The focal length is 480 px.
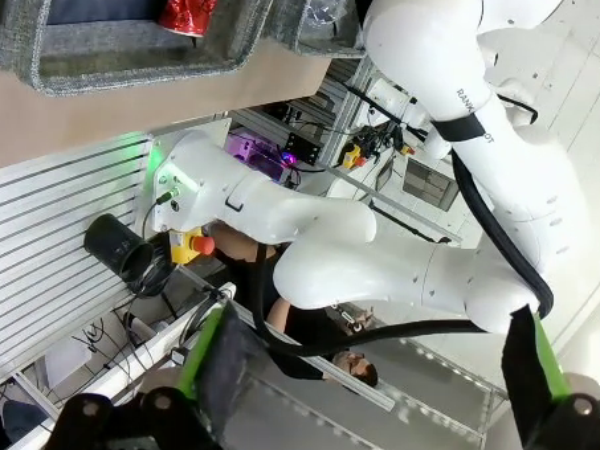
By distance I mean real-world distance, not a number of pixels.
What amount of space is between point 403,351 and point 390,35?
3.958 meters

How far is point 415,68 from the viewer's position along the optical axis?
0.376 metres

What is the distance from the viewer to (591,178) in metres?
3.072

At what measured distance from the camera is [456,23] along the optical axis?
354 mm

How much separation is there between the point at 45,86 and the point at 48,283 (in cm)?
56.1

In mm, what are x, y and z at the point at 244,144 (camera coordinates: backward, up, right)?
(-2560, 428, -303)

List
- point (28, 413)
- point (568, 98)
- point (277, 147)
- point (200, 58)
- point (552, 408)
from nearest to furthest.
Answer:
point (552, 408) < point (200, 58) < point (28, 413) < point (277, 147) < point (568, 98)

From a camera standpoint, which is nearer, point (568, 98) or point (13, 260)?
point (13, 260)

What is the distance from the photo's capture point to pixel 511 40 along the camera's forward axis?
2.986 meters

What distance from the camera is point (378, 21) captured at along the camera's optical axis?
14.65 inches

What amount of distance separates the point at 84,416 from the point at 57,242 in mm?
723

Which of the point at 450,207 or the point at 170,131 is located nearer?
the point at 170,131

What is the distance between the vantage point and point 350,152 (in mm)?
2039

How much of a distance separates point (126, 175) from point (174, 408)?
76.9cm

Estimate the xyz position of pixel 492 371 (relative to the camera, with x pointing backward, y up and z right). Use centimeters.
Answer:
(-399.3, -135.2, 171.2)

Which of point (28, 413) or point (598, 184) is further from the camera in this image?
point (598, 184)

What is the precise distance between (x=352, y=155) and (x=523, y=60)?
1.860 m

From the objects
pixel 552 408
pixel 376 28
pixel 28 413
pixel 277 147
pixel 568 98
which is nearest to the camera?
pixel 552 408

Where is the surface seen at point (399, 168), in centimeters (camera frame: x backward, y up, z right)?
(-304.5, 36.2, 63.9)

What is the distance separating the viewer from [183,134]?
34.16 inches

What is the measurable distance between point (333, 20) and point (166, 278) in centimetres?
66.0

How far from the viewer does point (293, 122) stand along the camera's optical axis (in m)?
2.116

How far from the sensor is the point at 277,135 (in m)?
2.038
